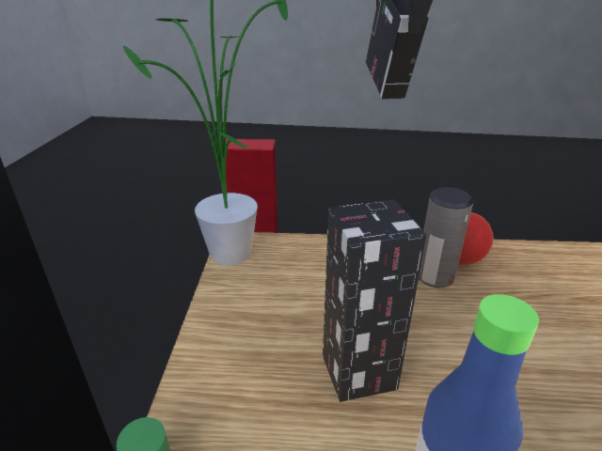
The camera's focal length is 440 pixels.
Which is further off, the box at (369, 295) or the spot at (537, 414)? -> The more distant is the spot at (537, 414).
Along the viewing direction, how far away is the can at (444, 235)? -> About 571 mm from the camera.
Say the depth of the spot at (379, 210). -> That's 403 mm.
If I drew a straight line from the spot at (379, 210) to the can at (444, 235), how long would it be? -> Around 204 mm.
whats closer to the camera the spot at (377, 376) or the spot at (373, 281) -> The spot at (373, 281) is closer to the camera.
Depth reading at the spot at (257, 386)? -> The spot at (257, 386) sits about 479 mm away.
